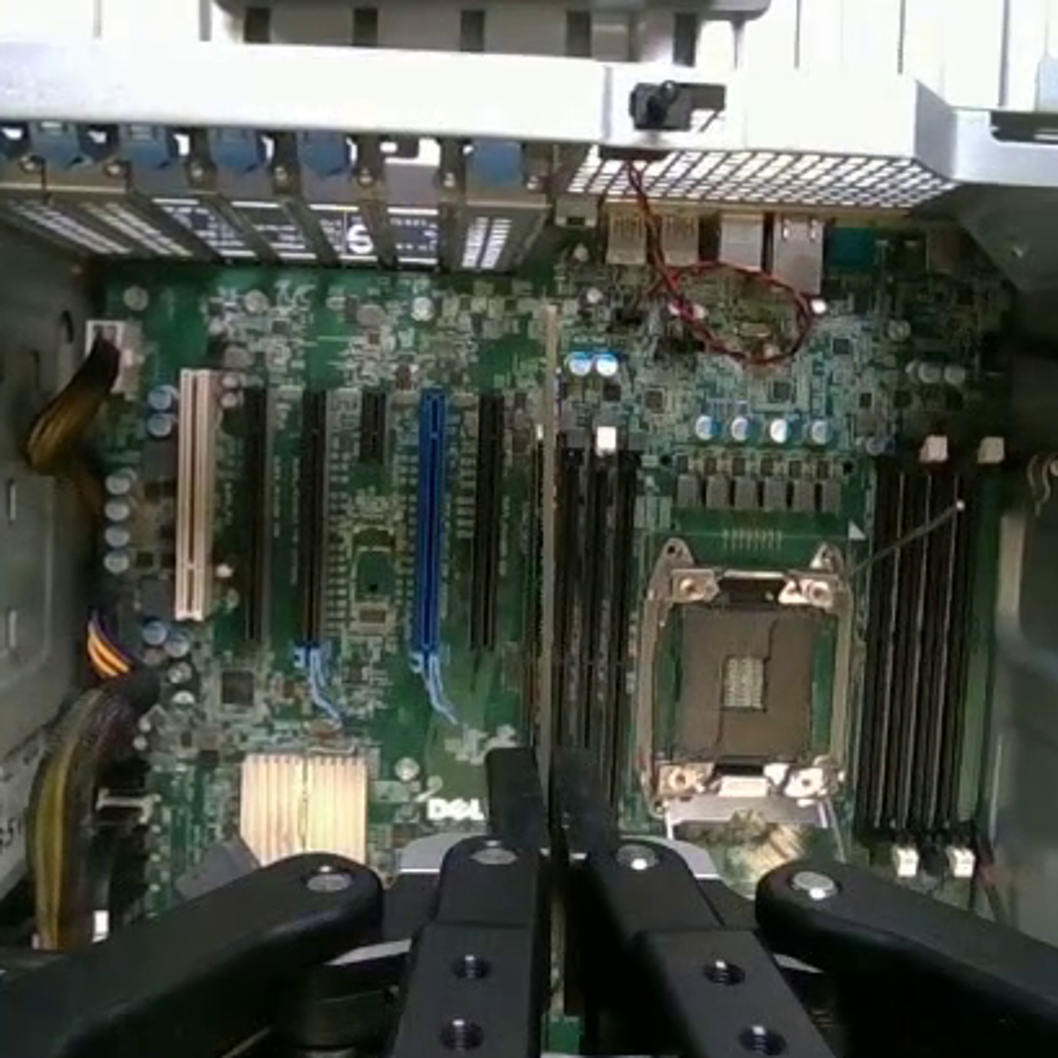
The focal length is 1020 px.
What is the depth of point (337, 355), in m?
0.359
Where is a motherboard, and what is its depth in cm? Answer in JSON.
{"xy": [435, 521], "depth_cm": 35.8}
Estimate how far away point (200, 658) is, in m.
0.361
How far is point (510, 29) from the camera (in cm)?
37.5
